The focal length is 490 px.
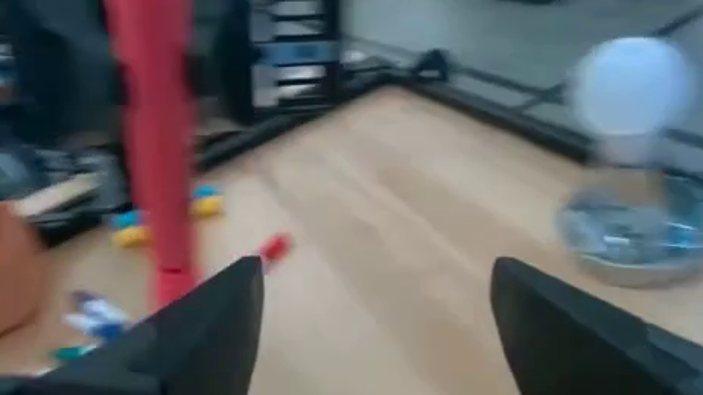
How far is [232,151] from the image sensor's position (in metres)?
0.648

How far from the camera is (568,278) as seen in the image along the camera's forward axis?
0.359 m

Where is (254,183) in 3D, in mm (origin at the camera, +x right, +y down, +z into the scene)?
(-115, -17, 582)

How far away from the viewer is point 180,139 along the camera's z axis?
14.0 cm

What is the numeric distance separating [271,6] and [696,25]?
307.9 centimetres

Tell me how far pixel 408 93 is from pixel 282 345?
41.3 centimetres

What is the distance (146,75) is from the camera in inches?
5.11

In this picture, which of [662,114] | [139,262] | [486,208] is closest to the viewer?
[662,114]

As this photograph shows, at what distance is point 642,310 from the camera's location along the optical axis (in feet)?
1.062

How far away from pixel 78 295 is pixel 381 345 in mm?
324

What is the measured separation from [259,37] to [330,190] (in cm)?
32.5

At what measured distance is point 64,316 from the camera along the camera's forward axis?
46.1 centimetres

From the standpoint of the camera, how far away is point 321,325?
377 mm

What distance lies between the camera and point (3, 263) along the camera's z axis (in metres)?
0.442

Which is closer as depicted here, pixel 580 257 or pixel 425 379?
pixel 425 379

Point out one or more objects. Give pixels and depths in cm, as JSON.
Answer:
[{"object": "marker", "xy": [152, 132], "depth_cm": 13.6}]

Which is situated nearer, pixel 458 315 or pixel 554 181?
pixel 458 315

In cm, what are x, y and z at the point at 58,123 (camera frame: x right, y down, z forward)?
(-10.3, -2.6, 16.8)
